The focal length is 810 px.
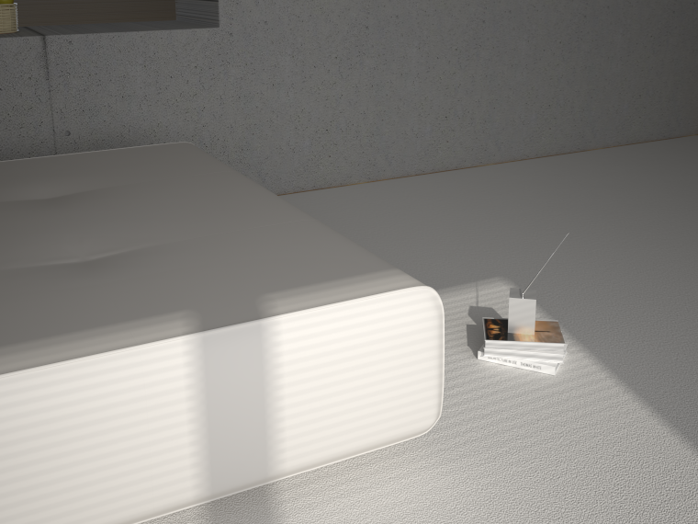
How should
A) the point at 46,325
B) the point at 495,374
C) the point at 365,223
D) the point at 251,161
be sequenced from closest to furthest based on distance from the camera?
the point at 46,325 → the point at 495,374 → the point at 365,223 → the point at 251,161

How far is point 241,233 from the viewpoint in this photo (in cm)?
254

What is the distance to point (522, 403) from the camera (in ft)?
8.52

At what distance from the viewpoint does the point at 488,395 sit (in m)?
2.64

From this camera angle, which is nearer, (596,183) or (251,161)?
(251,161)

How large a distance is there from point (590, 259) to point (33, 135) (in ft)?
9.33

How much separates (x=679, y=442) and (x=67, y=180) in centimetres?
236

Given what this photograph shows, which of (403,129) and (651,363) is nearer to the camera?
(651,363)

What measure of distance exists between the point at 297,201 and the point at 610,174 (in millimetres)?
2087

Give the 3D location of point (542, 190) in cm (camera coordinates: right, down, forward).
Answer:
(117, -43, 492)

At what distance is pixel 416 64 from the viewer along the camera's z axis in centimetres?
507

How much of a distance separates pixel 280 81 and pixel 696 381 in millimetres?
2875

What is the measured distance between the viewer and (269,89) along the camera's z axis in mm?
4659

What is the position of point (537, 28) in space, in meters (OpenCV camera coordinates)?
(1.29, -1.59, 5.42)

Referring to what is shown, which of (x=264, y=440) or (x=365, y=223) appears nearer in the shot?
(x=264, y=440)

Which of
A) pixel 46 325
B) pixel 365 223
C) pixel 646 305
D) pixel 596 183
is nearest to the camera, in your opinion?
pixel 46 325

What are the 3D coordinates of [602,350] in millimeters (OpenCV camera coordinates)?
(891, 308, 2928)

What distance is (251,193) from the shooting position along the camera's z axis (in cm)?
299

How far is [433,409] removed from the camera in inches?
88.0

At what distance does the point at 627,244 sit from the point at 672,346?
1.12m

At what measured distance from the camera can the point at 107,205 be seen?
2854 millimetres

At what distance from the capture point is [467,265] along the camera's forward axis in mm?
3740

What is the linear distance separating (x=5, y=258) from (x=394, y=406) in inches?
47.0
